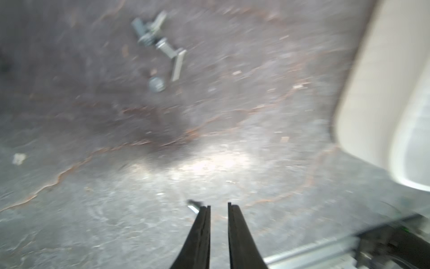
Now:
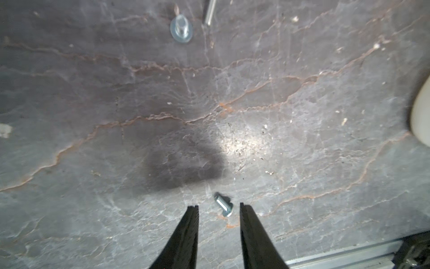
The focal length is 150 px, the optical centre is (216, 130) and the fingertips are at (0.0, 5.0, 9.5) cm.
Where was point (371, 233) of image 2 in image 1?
[328, 231]
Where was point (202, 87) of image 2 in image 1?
[173, 120]
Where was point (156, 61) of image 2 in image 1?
[139, 104]
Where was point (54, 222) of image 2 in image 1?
[49, 233]
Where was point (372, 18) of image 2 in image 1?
[292, 69]
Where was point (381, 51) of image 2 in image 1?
[304, 89]
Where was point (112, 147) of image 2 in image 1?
[103, 167]
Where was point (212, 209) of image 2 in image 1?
[186, 215]
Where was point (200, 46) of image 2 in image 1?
[171, 93]
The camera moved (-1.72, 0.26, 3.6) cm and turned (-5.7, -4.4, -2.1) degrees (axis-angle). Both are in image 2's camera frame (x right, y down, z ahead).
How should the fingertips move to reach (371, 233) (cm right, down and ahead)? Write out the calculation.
Match in image 1: (328, 231)
Lens distortion: small
Corrected for the turn = (328, 231) rotated by (5.7, 4.4, 2.1) degrees = (336, 220)
Disparity in x = 336 - 371 = -35 px
Pixels from centre = 336 - 216 = 120 px
Depth = (focal length × move right - pixels from centre × move ahead) / disparity = (150 × (-1.72) - 120 × 3.6) / (-35) = (-258 - 432) / (-35) = -690 / (-35) = 19.7 cm
Right of the camera ≈ 20.5 cm
Down from the camera ≈ 12.7 cm
From the fingertips = (right, down, depth) - fingertips = (20.5, 12.7, 19.7) - (0.0, 5.0, 9.5) = (20.5, 7.7, 10.2) cm
If I closed now, would that point be between the fingertips? no
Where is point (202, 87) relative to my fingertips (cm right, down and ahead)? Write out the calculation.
Match in image 1: (173, 120)
Lens distortion: small
Corrected for the turn = (173, 120) rotated by (5.7, 4.4, 2.1) degrees = (185, 104)
Disparity in x = 185 - 202 = -17 px
Pixels from centre = 185 - 216 = -31 px
Depth = (focal length × move right - pixels from centre × move ahead) / disparity = (150 × (-1.72) - (-31) × 3.6) / (-17) = (-258 - (-111.6)) / (-17) = -146.4 / (-17) = 8.6 cm
Right of the camera ≈ -0.8 cm
Down from the camera ≈ -2.3 cm
From the fingertips = (right, down, depth) - fingertips = (-0.8, -2.3, 8.6) - (0.0, 5.0, 9.5) = (-0.8, -7.3, -0.9) cm
If I closed now, would that point be between the fingertips? no
